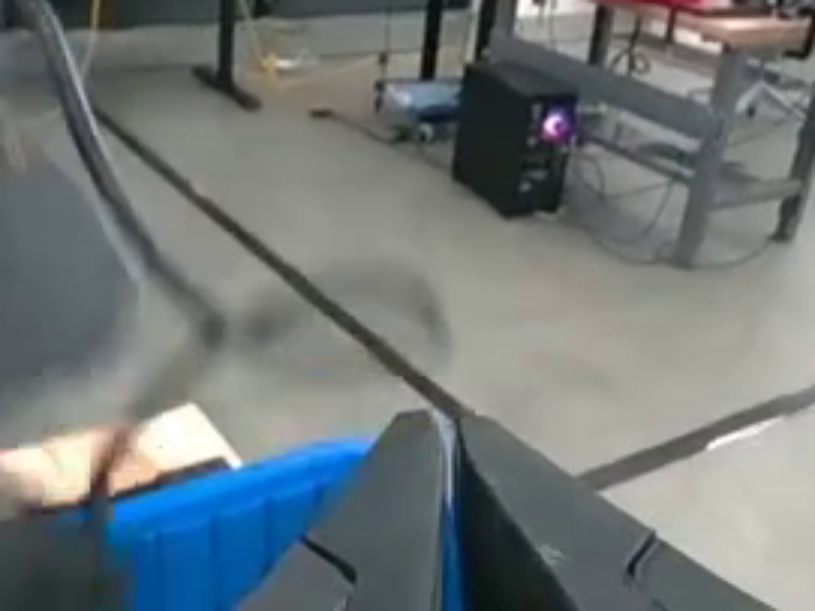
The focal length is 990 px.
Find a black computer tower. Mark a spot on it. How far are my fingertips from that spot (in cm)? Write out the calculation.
Where the fingertips would meet: at (473, 454), depth ~ 10.9 cm
Black computer tower: at (515, 136), depth ~ 374.1 cm
Ahead = object depth - fingertip depth = 374.1 - 10.9 = 363.2 cm
Right of the fingertips ~ 51.2 cm
Down from the fingertips ~ -58.7 cm
Total distance = sqrt(ahead**2 + right**2 + down**2) = sqrt(363.2**2 + 51.2**2 + (-58.7)**2) = 371.5 cm
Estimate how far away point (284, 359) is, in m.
2.778
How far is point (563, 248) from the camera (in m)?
3.594
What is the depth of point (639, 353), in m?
2.907
